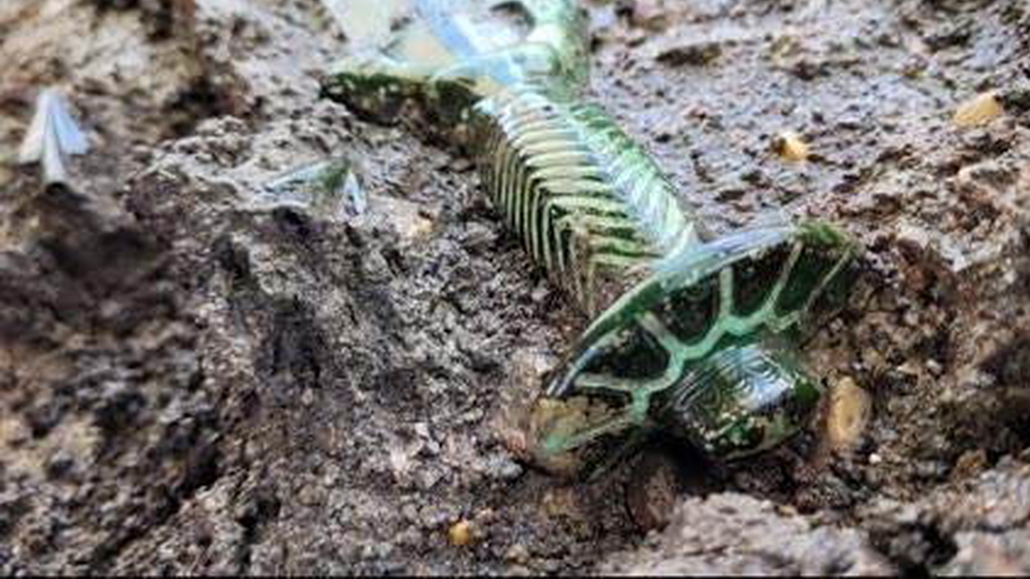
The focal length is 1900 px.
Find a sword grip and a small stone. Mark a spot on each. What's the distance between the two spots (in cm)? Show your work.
Sword grip: pixel (540, 152), depth ~ 27.8 cm
Small stone: pixel (848, 414), depth ~ 25.6 cm
Gap across the image ~ 5.6 cm
Depth gap = 27.8 - 25.6 = 2.2 cm
Total distance = sqrt(gap across the image**2 + depth gap**2) = sqrt(5.6**2 + 2.2**2) = 6.0 cm
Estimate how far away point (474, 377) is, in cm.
26.8
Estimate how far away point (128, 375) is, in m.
0.298
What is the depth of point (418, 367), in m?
0.268
